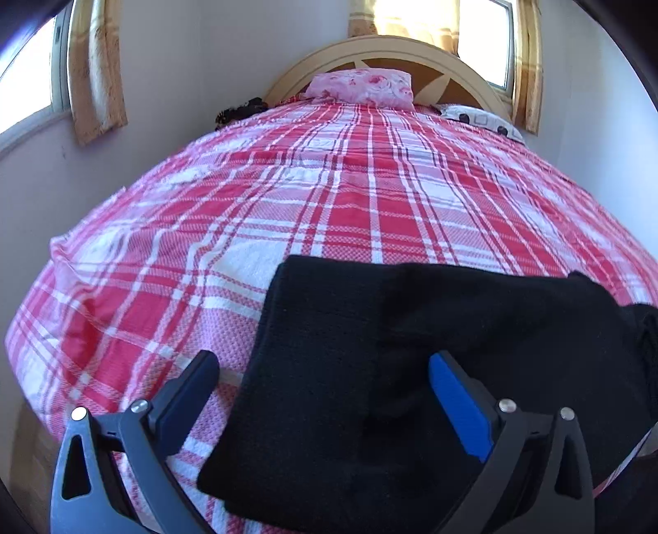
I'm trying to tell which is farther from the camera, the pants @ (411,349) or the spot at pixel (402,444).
The pants @ (411,349)
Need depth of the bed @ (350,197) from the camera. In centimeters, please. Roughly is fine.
Roughly 22cm
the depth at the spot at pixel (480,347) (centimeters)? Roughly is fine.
Roughly 9cm
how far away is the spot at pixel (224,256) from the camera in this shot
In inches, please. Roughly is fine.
Roughly 6in
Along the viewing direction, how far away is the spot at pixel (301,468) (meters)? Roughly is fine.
Roughly 0.06m
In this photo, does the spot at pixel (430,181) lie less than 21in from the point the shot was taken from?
Yes
